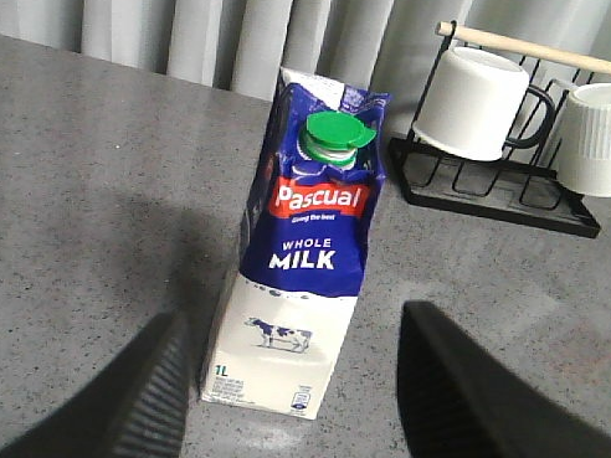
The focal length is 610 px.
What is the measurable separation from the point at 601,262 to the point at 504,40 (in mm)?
255

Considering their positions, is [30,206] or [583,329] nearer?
[30,206]

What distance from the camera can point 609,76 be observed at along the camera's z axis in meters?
0.70

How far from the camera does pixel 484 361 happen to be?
3.65 inches

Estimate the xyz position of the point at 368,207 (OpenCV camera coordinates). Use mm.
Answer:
(32, -11, 311)

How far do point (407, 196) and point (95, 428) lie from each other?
0.60m

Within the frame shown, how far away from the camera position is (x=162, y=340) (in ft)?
0.34

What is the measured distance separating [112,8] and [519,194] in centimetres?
52.9

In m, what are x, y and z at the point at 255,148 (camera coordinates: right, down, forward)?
(-0.056, -0.089, 0.669)

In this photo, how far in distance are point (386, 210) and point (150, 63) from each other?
371mm

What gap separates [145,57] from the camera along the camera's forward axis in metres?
0.77

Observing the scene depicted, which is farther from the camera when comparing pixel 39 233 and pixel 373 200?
pixel 39 233

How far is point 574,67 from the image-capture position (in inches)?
25.03

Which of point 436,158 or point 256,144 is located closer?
point 256,144

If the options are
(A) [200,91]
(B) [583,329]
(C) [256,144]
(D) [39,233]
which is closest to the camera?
(D) [39,233]

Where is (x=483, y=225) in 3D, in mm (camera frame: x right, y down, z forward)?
(191, -4, 654)

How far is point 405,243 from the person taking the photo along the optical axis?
1.931 ft

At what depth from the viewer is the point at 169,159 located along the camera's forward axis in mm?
604

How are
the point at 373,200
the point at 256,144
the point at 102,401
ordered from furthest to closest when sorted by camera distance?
1. the point at 256,144
2. the point at 373,200
3. the point at 102,401

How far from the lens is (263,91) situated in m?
0.78

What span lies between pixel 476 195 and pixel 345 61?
24.5 centimetres

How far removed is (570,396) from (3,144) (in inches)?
20.58

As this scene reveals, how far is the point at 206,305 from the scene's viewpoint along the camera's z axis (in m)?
0.45
